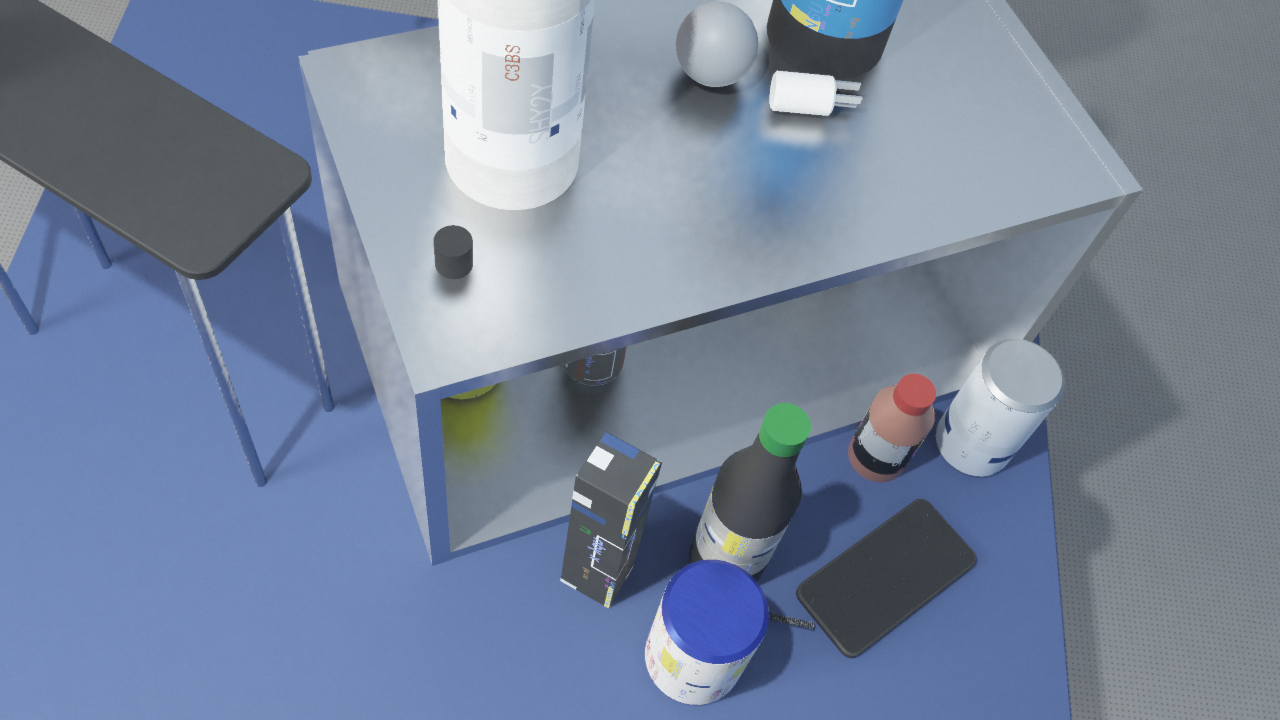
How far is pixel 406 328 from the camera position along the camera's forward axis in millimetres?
729

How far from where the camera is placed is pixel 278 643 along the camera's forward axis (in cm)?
89.6

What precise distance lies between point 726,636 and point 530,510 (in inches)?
8.20

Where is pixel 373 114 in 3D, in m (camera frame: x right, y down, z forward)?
(-0.177, -0.163, 0.812)

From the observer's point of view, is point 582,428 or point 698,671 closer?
point 698,671

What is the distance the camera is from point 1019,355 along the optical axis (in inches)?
37.40

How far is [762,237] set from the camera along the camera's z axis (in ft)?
2.605

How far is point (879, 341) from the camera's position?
3.519 ft

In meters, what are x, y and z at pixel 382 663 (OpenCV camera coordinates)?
(-0.189, 0.223, 0.897)

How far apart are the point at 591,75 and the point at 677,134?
0.077 m

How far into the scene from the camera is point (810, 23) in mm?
837

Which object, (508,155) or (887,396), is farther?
(887,396)

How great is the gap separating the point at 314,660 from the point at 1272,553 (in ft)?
4.843

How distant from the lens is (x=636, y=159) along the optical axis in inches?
32.14

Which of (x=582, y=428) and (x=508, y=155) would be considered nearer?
(x=508, y=155)

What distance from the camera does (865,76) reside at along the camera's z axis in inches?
34.60

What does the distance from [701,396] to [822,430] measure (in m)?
0.105
